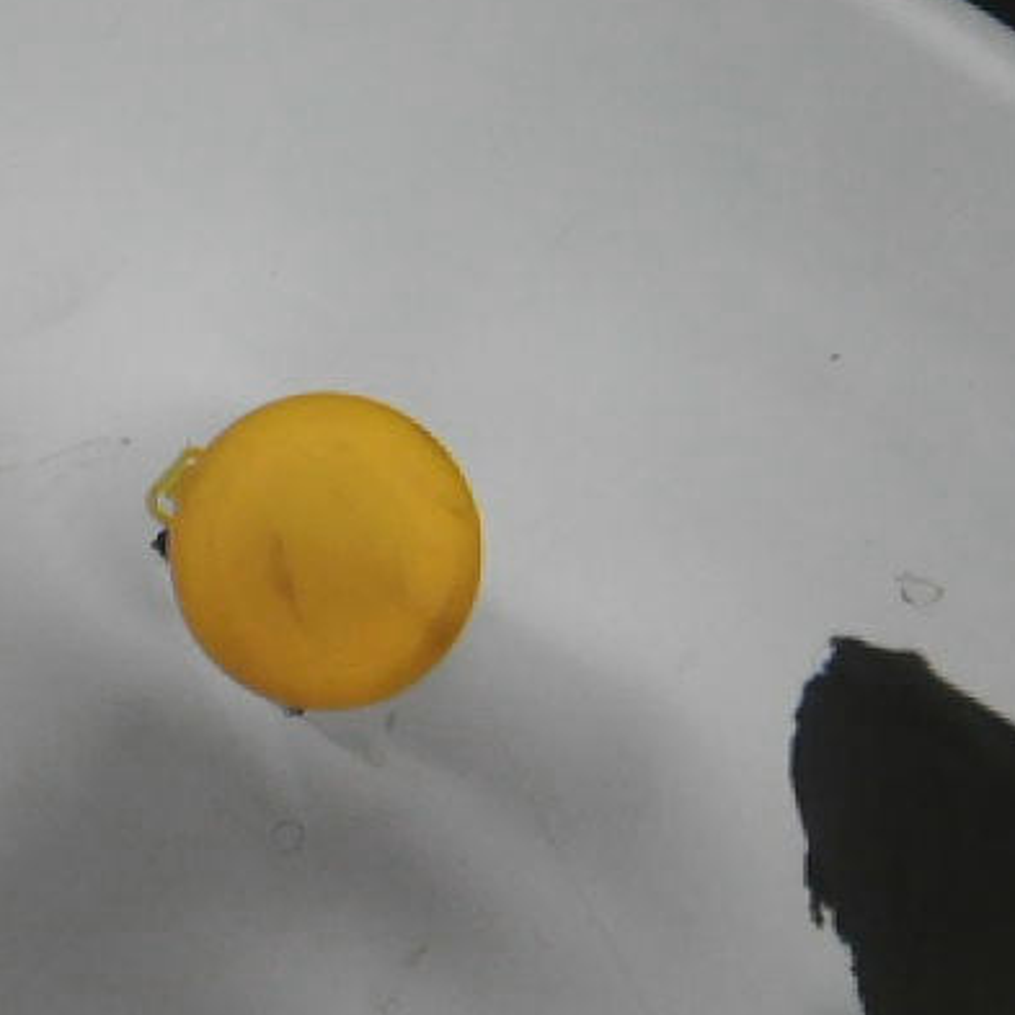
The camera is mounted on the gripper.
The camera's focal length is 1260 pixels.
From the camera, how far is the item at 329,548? Approx. 15.3 centimetres.
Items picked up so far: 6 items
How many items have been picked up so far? 6 items
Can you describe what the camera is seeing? A round yellow-orange object with a small loop on its side rests on a smooth pale grey surface. A dark, ragged-edged shape reaches in from the lower right. The surface has a few faint marks and specks on it.
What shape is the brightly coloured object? It is round, with a small loop sticking out from one side.
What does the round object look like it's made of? Probably plastic
